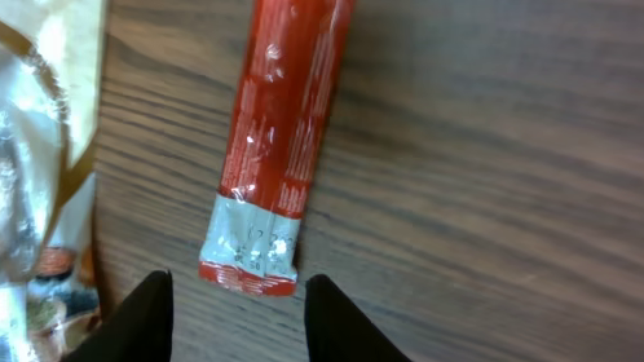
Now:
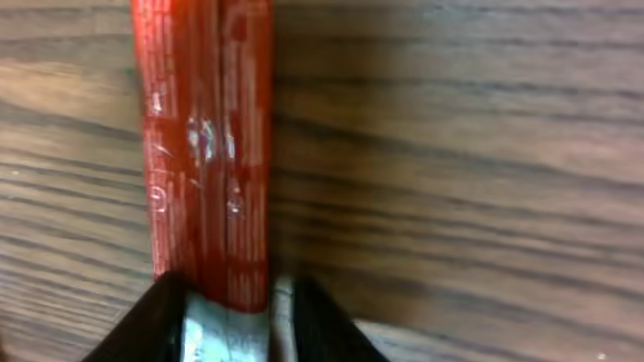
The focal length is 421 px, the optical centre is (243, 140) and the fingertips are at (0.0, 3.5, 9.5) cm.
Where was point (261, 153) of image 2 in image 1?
[325, 107]
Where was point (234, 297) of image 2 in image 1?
[283, 205]
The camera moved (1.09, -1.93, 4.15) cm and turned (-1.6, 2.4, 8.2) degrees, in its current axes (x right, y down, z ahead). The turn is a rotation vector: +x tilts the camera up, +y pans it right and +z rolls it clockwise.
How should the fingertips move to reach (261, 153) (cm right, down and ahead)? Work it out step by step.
Same point in image 1: (325, 107)
Lens distortion: small
With the camera's turn undone = (325, 107) rotated by (1.6, -2.4, -8.2) degrees = (301, 85)
Parallax in y = 85 - 153 = -68 px
Pixels from centre = 85 - 140 = -55 px
Depth = (focal length · move down - pixels from centre · move ahead) / parallax = (421 · (-1.93) - (-55) · 4.15) / (-68) = (-812.53 - (-228.25)) / (-68) = -584.28 / (-68) = 8.6 cm
Right of the camera = (x - centre x) · depth / focal length = (261 - 243) · 8.6 / 421 = 0.4 cm
Down from the camera = (y - centre y) · depth / focal length = (153 - 140) · 8.6 / 421 = 0.3 cm
From the fingertips = (right, down, depth) - fingertips = (0.4, 0.3, 8.6) - (0.0, 3.5, 9.5) = (0.4, -3.2, -0.9) cm
Between the fingers? no
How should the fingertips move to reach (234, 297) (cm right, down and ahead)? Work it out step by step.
Same point in image 1: (283, 205)
Lens distortion: small
With the camera's turn undone = (283, 205) rotated by (1.6, -2.4, -8.2) degrees = (273, 188)
Parallax in y = 188 - 297 = -109 px
Pixels from centre = 188 - 140 = 48 px
Depth = (focal length · move down - pixels from centre · move ahead) / parallax = (421 · (-1.93) - 48 · 4.15) / (-109) = (-812.53 - 199.2) / (-109) = -1011.73 / (-109) = 9.3 cm
Right of the camera = (x - centre x) · depth / focal length = (234 - 243) · 9.3 / 421 = -0.2 cm
Down from the camera = (y - centre y) · depth / focal length = (297 - 140) · 9.3 / 421 = 3.5 cm
From the fingertips = (right, down, depth) - fingertips = (-0.2, 3.5, 9.3) - (0.0, 3.5, 9.5) = (-0.2, 0.0, -0.2) cm
Between the fingers? yes
